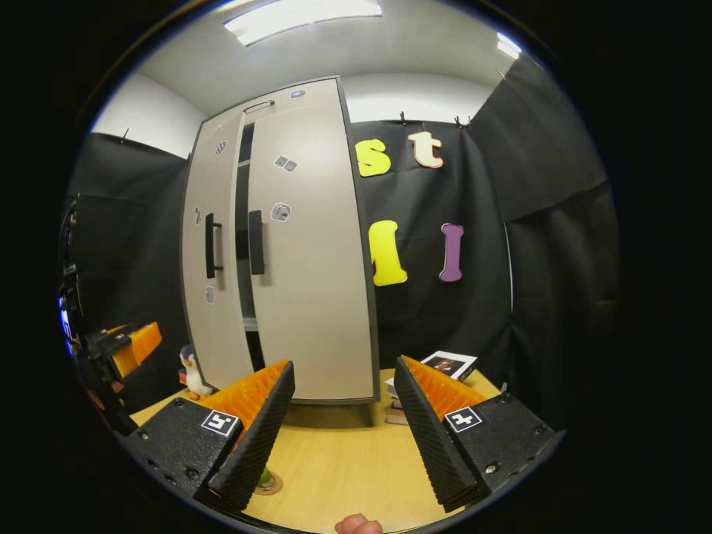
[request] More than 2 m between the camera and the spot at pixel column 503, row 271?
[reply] nope
